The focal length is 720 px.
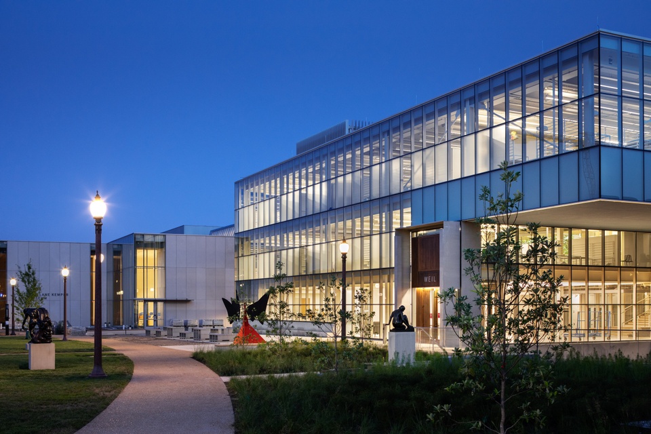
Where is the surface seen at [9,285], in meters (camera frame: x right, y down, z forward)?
(-31.55, 6.86, 72.06)

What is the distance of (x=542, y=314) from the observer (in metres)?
8.99

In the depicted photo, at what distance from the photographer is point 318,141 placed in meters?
60.2

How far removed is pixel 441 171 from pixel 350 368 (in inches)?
782

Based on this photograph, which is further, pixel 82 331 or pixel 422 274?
pixel 82 331

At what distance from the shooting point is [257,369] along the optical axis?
67.6 feet

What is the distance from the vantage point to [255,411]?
12.5 m

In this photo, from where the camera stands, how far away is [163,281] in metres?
67.8

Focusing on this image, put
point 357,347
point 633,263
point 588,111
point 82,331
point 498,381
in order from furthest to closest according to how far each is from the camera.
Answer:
point 82,331 > point 633,263 > point 588,111 > point 357,347 > point 498,381

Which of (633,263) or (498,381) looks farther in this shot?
(633,263)

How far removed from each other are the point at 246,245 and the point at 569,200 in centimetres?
4022

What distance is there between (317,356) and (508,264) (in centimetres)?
1583

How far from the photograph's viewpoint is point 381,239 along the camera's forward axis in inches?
1708

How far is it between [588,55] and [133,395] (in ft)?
75.3

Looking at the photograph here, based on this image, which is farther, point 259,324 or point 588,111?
point 259,324

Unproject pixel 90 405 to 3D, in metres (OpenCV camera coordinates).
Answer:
(-4.60, 3.70, 14.16)

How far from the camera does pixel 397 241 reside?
4097cm

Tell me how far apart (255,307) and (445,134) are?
13286mm

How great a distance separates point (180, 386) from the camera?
57.9 feet

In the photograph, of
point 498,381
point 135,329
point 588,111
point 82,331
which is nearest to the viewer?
point 498,381

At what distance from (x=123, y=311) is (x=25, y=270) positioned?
10.3 metres

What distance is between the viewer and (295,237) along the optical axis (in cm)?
5584

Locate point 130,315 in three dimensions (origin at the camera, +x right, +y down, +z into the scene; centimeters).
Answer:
(-1906, 964, 7062)
